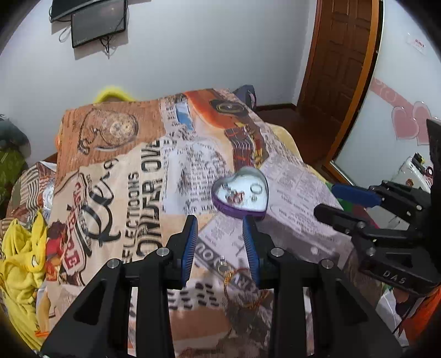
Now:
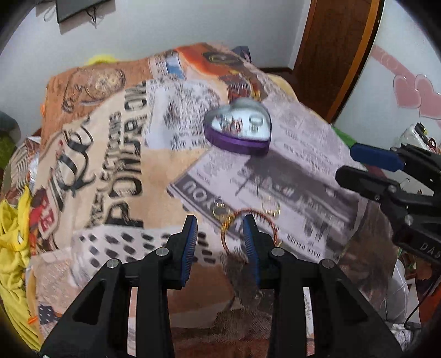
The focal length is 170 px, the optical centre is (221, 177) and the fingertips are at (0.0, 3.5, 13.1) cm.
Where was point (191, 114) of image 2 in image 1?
[200, 181]
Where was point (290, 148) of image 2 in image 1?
[284, 213]
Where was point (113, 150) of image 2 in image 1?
[134, 209]
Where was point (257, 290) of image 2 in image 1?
[248, 325]
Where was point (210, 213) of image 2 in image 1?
[216, 269]
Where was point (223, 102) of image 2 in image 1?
[228, 167]
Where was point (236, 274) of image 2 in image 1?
[234, 314]
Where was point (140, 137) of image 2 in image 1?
[158, 203]
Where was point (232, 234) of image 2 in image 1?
[232, 285]
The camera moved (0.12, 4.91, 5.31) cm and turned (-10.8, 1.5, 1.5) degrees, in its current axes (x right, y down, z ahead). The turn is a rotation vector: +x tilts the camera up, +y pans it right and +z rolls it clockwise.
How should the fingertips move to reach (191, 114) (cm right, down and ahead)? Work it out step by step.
Same point in image 1: (200, 181)
Lens distortion: too large to triangulate
Depth: about 25.7 cm
Right of the camera: about -4.8 cm
Down from the camera: about -10.0 cm
Offset = (right, down, depth) - fingertips = (-4.8, -10.0, 25.7) - (0.0, 3.5, 13.1) = (-4.8, -13.5, 12.6) cm
Is that point where the fingertips would close? no
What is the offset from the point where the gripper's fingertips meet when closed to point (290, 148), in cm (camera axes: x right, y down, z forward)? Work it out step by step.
Same point in image 1: (284, 213)
Lens distortion: too large to triangulate
Depth: about 23.8 cm
Right of the camera: about 10.5 cm
Down from the camera: about -4.4 cm
Offset = (right, down, depth) - fingertips = (10.5, -4.4, 23.8) - (0.0, 3.5, 13.1) = (10.5, -7.9, 10.7) cm
Is that point where the fingertips would close? no
